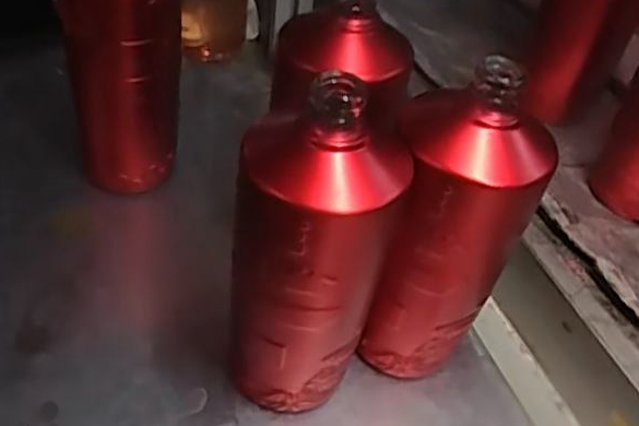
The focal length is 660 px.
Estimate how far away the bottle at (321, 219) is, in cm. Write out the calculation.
Endpoints: (354, 74), (250, 397)
Physical span ≈ 18.6 cm
Apparent span = √((354 - 250)² + (397 - 74)²) = 339 px
Depth = focal length · physical span / apparent span = 660 · 18.6 / 339 = 36.2 cm
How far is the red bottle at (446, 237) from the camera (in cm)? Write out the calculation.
Endpoints: (489, 55), (429, 375)
Physical span ≈ 18.6 cm
Apparent span = √((489 - 429)² + (375 - 55)²) = 326 px
Depth = focal length · physical span / apparent span = 660 · 18.6 / 326 = 37.7 cm
